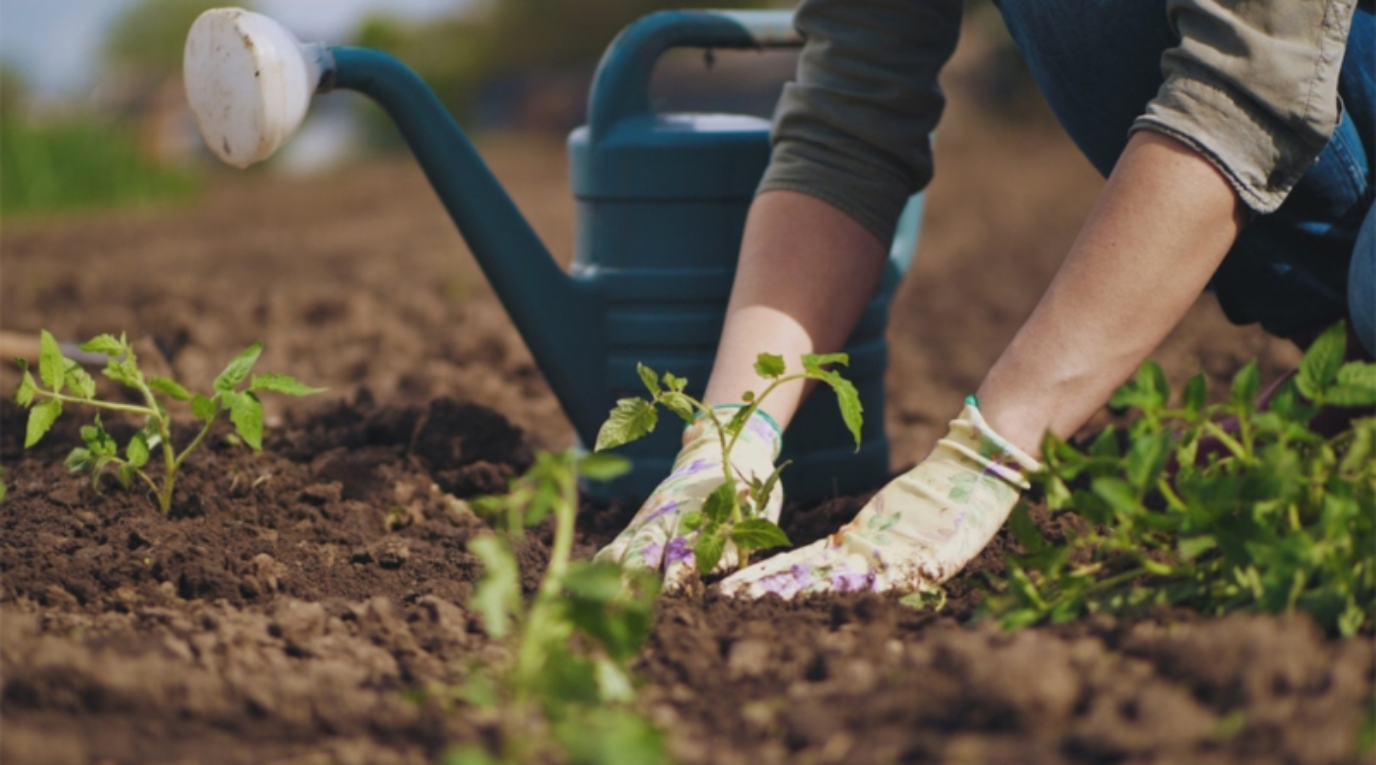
### Please estimate how far the seedling located at (152,410) lies from the watering can spout located at (501,239). (Unit: feet) A rough figure will do.
Roughly 1 foot.

### I'm curious how long the watering can spout is. (Unit: feet) A rough figure will do.
About 1 foot.

### Identify the one closer to the camera: the gardening glove located at (910,523) or the watering can spout.
The gardening glove is nearer.

### Measure longest side of the watering can located at (623,220). (Unit: feet) A rough figure will do.
About 2 feet.

### The watering can located at (623,220) less wide than 0.51 feet? Write 1 for yes and 0 for no.
0

